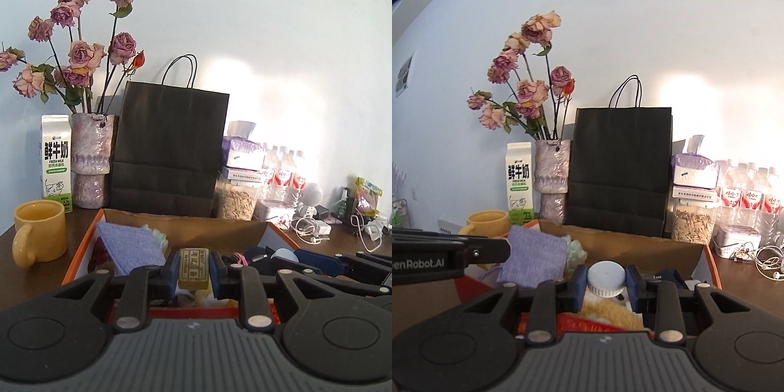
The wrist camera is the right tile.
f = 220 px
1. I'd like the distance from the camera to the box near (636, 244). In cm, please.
38 cm
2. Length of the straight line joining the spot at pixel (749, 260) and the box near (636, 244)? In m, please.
0.30 m
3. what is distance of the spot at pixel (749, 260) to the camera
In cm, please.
41 cm
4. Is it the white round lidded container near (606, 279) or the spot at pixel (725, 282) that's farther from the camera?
The spot at pixel (725, 282)
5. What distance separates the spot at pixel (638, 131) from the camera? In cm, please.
51 cm
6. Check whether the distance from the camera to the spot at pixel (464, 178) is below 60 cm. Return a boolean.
False
